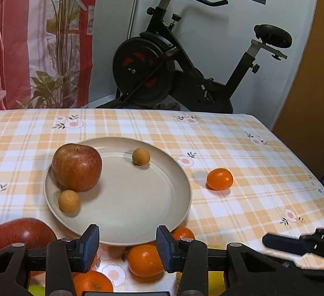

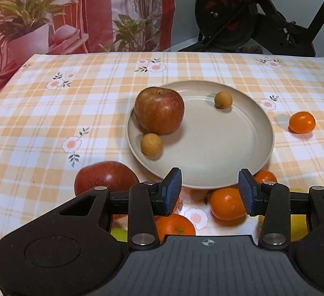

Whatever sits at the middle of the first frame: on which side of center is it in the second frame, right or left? Right.
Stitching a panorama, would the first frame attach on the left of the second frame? No.
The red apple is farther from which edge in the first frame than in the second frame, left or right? Right.
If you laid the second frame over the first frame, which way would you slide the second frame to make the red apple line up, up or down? Down.
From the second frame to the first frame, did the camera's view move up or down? Up.
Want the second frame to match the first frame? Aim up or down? Up.
